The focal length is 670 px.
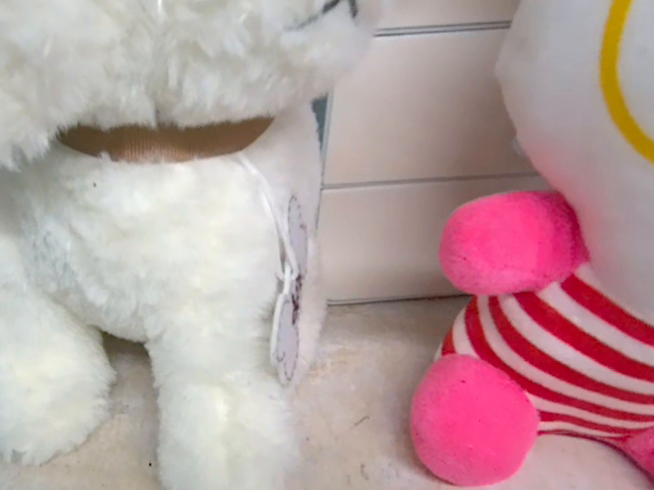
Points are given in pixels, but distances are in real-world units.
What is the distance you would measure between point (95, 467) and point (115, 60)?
14.0 centimetres

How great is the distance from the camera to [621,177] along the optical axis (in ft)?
0.63

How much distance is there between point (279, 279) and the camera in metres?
0.22

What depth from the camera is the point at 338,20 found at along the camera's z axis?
173 mm

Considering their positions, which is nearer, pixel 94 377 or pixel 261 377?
pixel 261 377

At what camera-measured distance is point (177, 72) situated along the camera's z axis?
0.547 ft

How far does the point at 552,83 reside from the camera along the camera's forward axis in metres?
0.20

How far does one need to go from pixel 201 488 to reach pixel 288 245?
8.0 cm

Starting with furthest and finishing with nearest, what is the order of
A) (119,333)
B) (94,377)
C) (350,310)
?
(350,310)
(94,377)
(119,333)

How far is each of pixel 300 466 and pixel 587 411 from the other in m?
0.10

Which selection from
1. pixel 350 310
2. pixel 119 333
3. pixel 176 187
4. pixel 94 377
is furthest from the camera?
pixel 350 310

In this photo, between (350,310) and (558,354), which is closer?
(558,354)

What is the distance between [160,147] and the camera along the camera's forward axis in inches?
7.75

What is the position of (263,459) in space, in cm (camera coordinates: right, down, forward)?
(-2.1, 6.7, 21.4)

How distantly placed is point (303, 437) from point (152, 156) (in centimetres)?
11.5

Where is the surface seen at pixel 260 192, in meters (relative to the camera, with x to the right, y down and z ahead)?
(-0.022, -0.014, 0.211)

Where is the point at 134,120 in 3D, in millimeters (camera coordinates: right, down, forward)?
(-52, -31, 177)

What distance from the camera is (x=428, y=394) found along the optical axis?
24.3 centimetres

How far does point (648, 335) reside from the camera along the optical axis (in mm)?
221

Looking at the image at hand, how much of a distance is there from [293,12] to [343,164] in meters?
0.10

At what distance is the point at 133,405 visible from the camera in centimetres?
25.6

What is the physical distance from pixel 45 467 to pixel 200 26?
0.16 meters
